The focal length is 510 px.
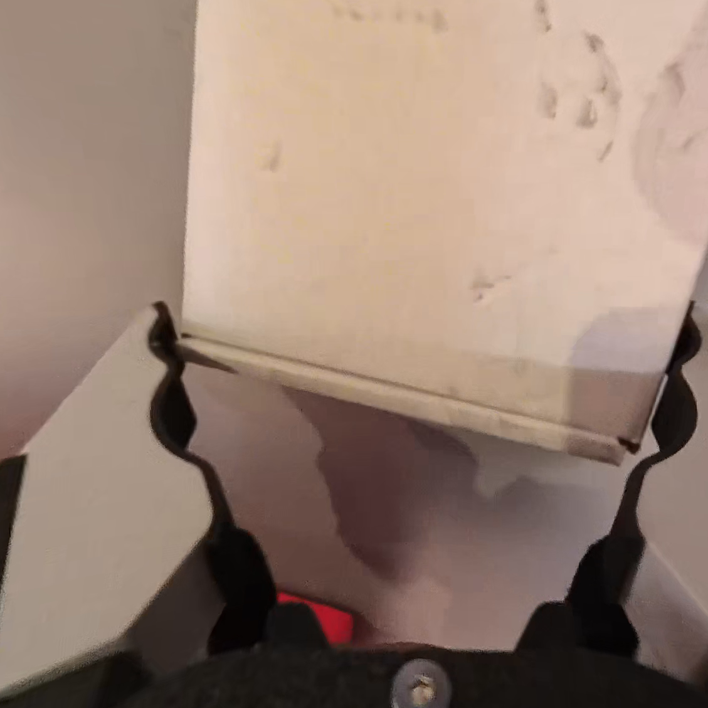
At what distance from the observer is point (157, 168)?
0.17 metres

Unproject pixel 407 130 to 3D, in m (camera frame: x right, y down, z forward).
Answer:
(0.011, -0.043, 0.095)

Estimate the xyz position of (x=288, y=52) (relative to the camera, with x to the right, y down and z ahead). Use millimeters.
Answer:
(-11, -58, 99)

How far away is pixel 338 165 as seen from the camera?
0.10m

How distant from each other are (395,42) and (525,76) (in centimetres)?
2.5

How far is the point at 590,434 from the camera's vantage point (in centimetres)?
9.8

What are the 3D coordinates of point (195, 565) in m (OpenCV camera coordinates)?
(-0.019, 0.027, 0.070)

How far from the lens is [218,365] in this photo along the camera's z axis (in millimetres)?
120

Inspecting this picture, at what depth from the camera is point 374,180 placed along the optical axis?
0.328 ft

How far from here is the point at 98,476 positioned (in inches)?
3.35

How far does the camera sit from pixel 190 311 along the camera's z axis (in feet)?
0.40

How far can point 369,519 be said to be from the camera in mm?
184

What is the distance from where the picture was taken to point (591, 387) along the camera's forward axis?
9.6cm
